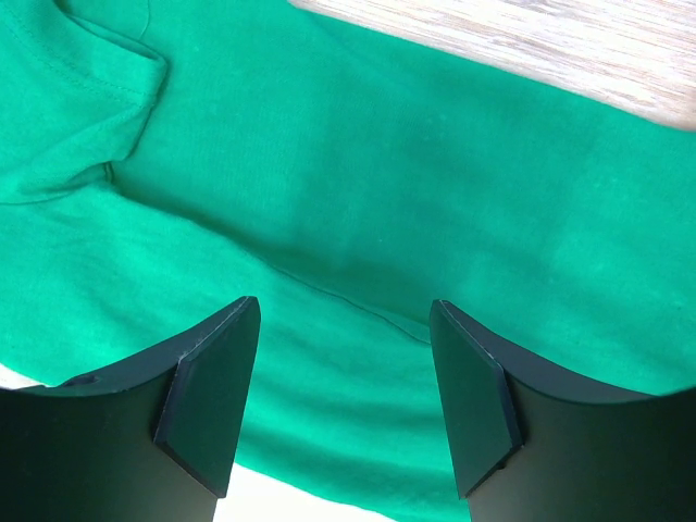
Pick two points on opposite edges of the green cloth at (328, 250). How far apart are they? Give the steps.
True size ≈ 21.1 cm
Edge pixels: (258, 470), (397, 39)
Apparent size = √((397 - 258)² + (470 - 39)²) = 453 px
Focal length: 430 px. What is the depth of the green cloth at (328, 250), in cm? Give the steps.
Distance from the camera = focal length · true size / apparent size = 430 · 21.1 / 453 = 20.0 cm
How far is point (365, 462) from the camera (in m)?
0.203
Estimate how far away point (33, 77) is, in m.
0.202
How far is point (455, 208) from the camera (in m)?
0.184
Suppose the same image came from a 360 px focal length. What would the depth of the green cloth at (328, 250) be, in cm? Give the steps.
Distance from the camera = focal length · true size / apparent size = 360 · 21.1 / 453 = 16.8 cm
